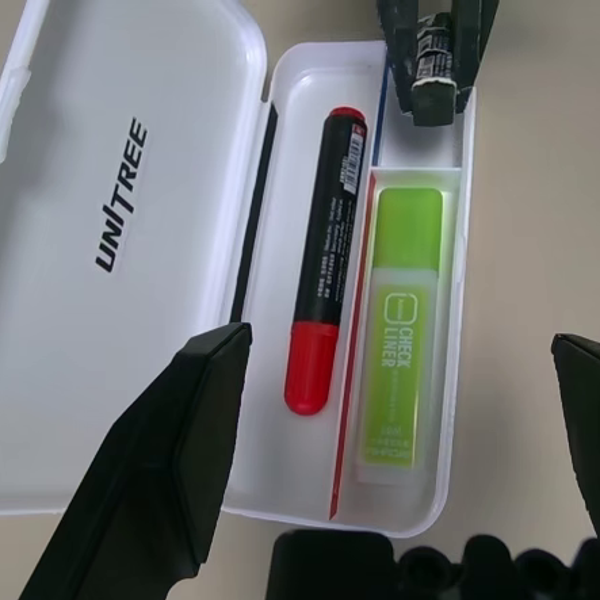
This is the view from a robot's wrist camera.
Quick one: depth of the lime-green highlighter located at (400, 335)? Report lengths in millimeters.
191

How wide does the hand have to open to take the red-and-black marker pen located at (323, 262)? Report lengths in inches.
0.6

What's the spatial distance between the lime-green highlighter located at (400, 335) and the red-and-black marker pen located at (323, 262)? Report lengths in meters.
0.040

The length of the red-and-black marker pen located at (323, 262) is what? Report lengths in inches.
4.9

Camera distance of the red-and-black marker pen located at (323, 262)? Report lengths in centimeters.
20.0

